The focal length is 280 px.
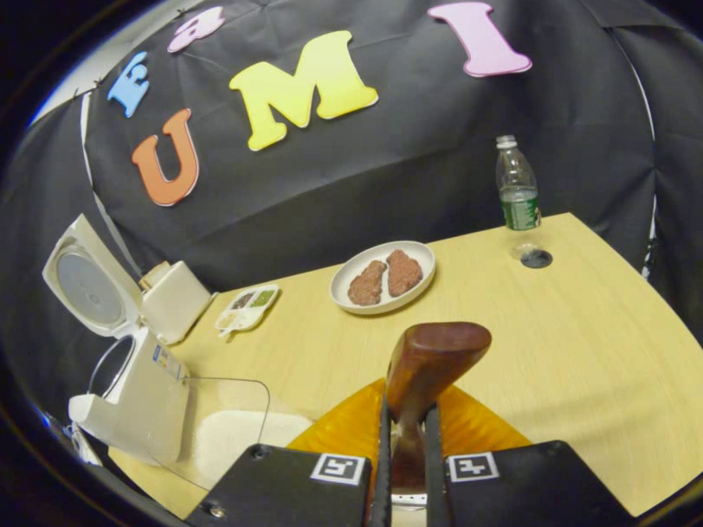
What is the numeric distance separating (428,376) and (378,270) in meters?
0.45

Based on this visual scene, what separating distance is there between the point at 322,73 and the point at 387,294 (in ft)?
2.02

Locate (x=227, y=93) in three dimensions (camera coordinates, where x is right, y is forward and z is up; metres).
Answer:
(-0.387, 0.583, 0.541)

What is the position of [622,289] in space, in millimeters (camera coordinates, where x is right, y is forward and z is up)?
(352, 231, -37)

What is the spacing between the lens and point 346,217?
68.6 centimetres

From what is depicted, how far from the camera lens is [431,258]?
0.47 metres

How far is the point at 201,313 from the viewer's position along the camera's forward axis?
0.73 m

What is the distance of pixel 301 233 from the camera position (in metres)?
0.73

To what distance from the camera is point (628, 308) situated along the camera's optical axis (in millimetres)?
204

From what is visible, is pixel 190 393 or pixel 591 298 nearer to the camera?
pixel 591 298

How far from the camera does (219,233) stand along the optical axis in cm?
77.7

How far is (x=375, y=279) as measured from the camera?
50.7cm

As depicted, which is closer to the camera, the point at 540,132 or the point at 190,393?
the point at 190,393

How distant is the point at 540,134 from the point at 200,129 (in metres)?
0.92

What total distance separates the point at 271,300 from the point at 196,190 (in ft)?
1.56

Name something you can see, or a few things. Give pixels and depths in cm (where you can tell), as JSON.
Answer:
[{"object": "white rice cooker", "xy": [138, 396]}, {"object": "white box", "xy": [177, 300], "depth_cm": 65.5}, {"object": "wooden table", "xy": [583, 361], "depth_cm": 19.3}, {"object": "water bottle", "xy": [518, 196]}, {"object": "small divided dish", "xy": [246, 309], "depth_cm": 61.6}, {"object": "wire chopstick holder", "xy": [408, 499]}]

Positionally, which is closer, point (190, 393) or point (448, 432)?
point (448, 432)

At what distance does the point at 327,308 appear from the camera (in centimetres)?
50.8
